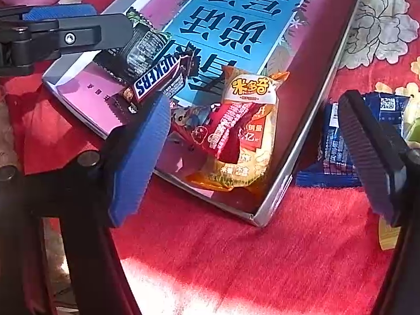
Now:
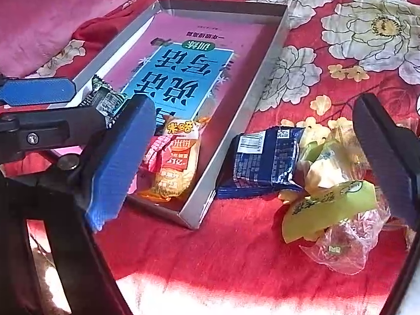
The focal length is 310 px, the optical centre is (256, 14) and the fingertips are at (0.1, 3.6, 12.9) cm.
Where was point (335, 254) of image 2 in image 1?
out of view
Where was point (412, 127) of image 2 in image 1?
out of view
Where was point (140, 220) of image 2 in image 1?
[188, 211]
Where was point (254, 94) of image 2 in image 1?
[342, 46]
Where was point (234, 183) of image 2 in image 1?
[321, 168]
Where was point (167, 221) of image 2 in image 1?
[223, 214]
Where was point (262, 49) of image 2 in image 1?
out of view
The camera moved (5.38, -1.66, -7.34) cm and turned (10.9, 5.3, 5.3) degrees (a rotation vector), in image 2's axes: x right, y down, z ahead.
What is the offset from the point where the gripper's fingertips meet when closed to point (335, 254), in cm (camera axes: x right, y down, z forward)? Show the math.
Match in image 1: out of view, so can't triangulate
Depth ≈ 15.1 cm
Right of the camera ≈ 5.1 cm
Down from the camera ≈ 15.5 cm
From the fingertips = (right, down, depth) - fingertips = (5.1, 15.5, 15.1) - (0.1, 3.6, 12.9) = (5.0, 11.9, 2.2) cm
Between the fingers? no
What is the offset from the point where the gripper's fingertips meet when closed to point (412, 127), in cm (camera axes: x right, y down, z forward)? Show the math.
Match in image 1: out of view, so can't triangulate
Depth ≈ 23.5 cm
Right of the camera ≈ 13.7 cm
Down from the camera ≈ 9.9 cm
From the fingertips = (right, down, depth) - fingertips = (13.7, 9.9, 23.5) - (0.1, 3.6, 12.9) = (13.6, 6.3, 10.6) cm
Between the fingers? no
